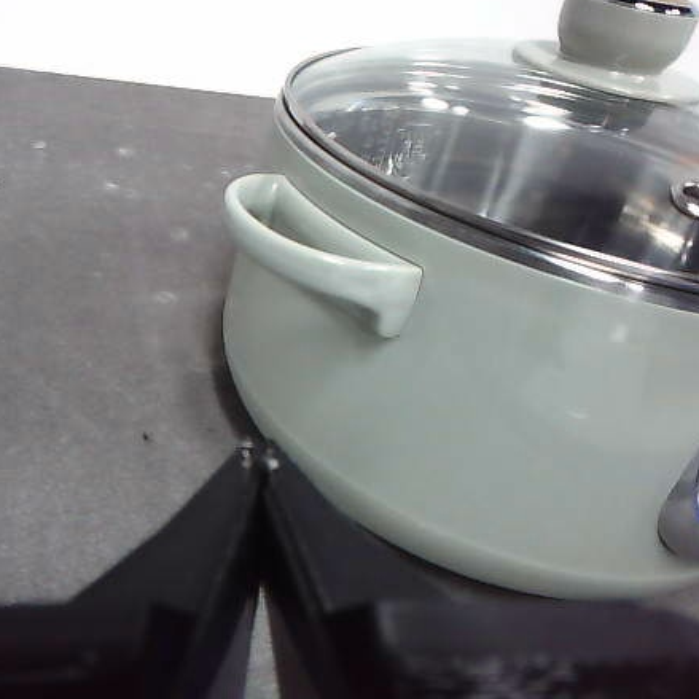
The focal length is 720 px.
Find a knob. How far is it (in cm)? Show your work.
Position in the image: (626, 26)
Edge pixels: (561, 11), (686, 41)
Size in the image = √((686 - 561)² + (41 - 11)²) = 129 px
Actual size ≈ 4.4 cm
Depth = focal length × actual size / size in the image = 720 × 4.4 / 129 = 24.6 cm
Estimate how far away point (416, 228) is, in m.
0.209
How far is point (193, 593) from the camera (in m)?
0.080
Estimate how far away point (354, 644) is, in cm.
6.1
